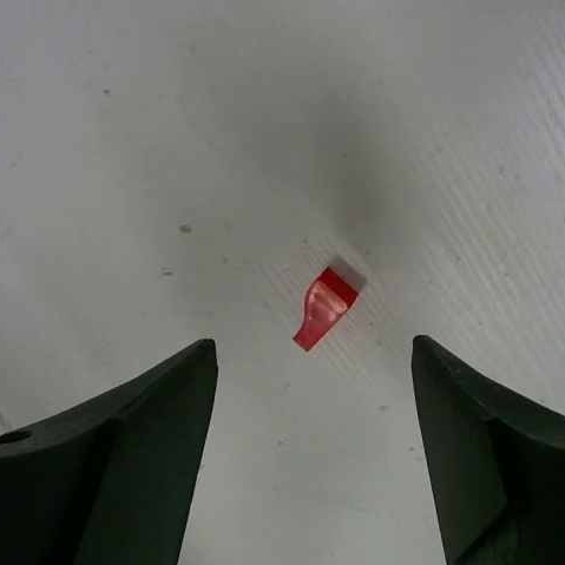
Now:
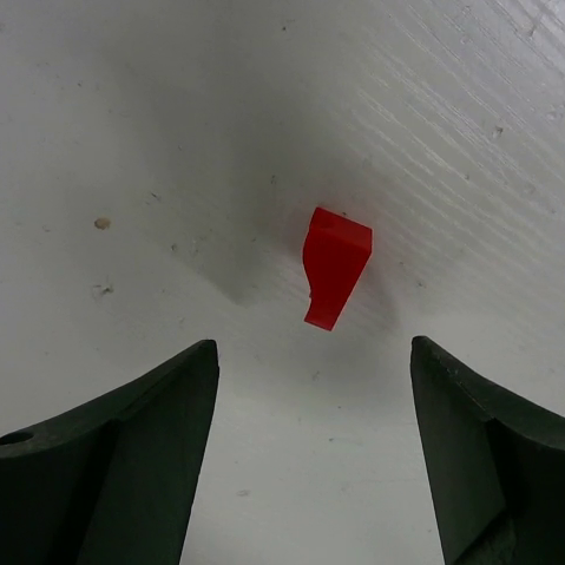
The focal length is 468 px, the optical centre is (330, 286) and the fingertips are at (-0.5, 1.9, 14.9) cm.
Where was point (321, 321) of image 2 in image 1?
[303, 342]
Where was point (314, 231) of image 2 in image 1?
[318, 283]
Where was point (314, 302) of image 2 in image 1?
[303, 328]
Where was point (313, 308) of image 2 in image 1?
[301, 331]
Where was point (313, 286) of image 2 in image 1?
[305, 317]
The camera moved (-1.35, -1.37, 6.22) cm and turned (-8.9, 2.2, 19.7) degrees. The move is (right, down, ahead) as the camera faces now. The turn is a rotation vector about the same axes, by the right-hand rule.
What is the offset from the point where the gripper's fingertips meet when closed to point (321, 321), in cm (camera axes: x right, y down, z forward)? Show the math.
In image 1: (303, 342)
Lens distortion: small
Without the rotation = (303, 342) rotated by (8.9, -2.2, -19.7) degrees = (294, 279)
Disparity in y = 279 - 321 = -42 px
Pixels from centre = 279 - 286 = -7 px
Depth = (focal length × move down - pixels from centre × move ahead) / disparity = (468 × (-1.37) - (-7) × 6.22) / (-42) = (-641.16 - (-43.54)) / (-42) = -597.62 / (-42) = 14.2 cm
Right of the camera = (x - centre x) × depth / focal length = (321 - 330) × 14.2 / 468 = -0.3 cm
Down from the camera = (y - centre y) × depth / focal length = (321 - 286) × 14.2 / 468 = 1.1 cm
From the fingertips = (right, down, depth) - fingertips = (-0.3, 1.1, 14.2) - (-0.5, 1.9, 14.9) = (0.2, -0.8, -0.7) cm
Would the fingertips close on that exact spot? maybe
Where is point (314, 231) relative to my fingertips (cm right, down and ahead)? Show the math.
In image 1: (318, 283)
Lens distortion: small
Without the rotation = (318, 283) rotated by (8.9, -2.2, -19.7) degrees = (287, 218)
Disparity in x = 287 - 314 = -27 px
Pixels from centre = 287 - 330 = -43 px
Depth = (focal length × move right - pixels from centre × move ahead) / disparity = (468 × (-1.35) - (-43) × 6.22) / (-27) = (-631.8 - (-267.46)) / (-27) = -364.34 / (-27) = 13.5 cm
Right of the camera = (x - centre x) × depth / focal length = (314 - 330) × 13.5 / 468 = -0.5 cm
Down from the camera = (y - centre y) × depth / focal length = (231 - 286) × 13.5 / 468 = -1.6 cm
From the fingertips = (right, down, depth) - fingertips = (-0.5, -1.6, 13.5) - (-0.5, 1.9, 14.9) = (0.0, -3.5, -1.4) cm
Would the fingertips close on that exact spot? no
